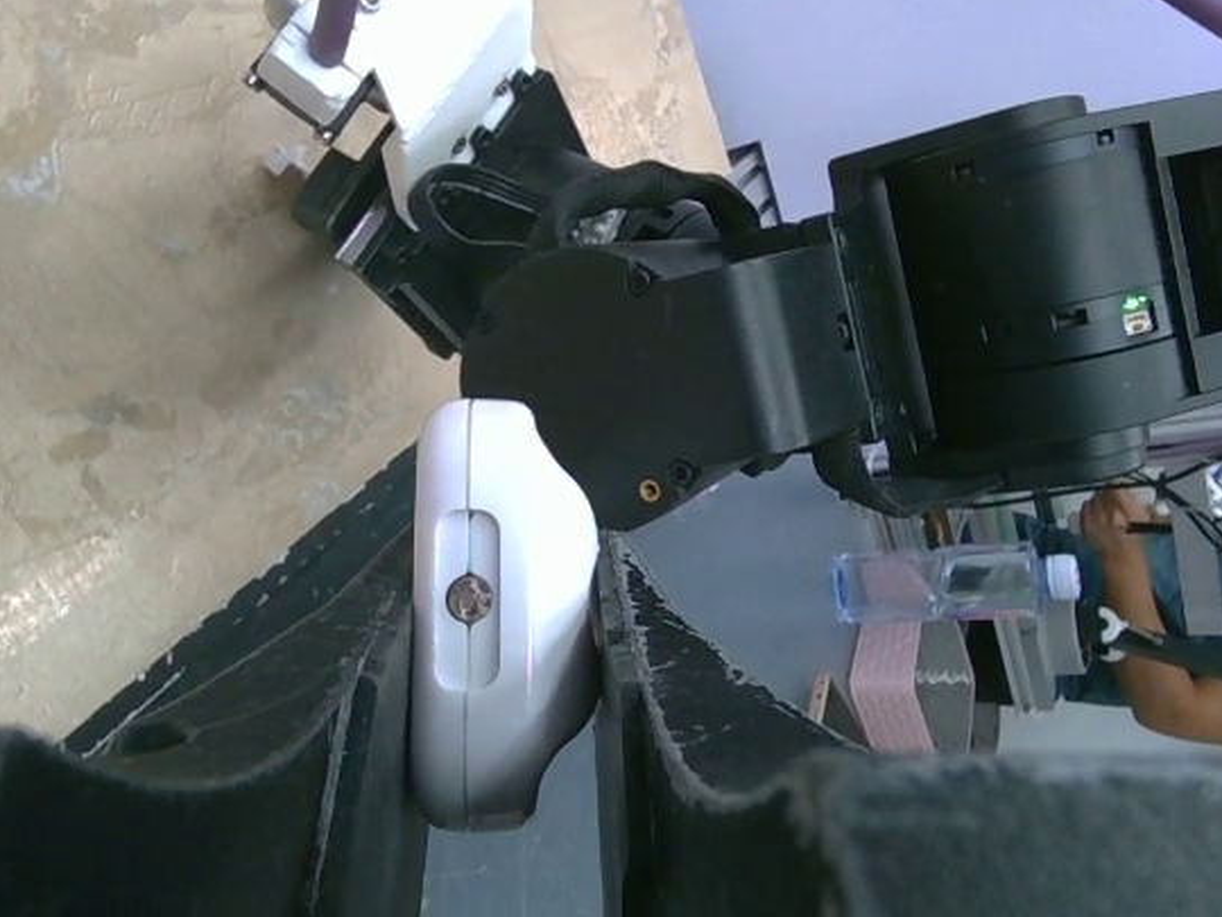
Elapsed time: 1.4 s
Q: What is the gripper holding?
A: The gripper is holding a smooth white plastic object with a small round metal piece set in a recess.
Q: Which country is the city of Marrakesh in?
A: Morocco
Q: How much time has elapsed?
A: 1.4 seconds
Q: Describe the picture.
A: A black gripper holds a white plastic object in front of another black robot arm, with a tan surface on one side and a plastic bottle and a person's arm in the background.
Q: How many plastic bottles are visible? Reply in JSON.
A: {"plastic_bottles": 1}
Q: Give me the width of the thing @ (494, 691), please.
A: About 0.021 meters
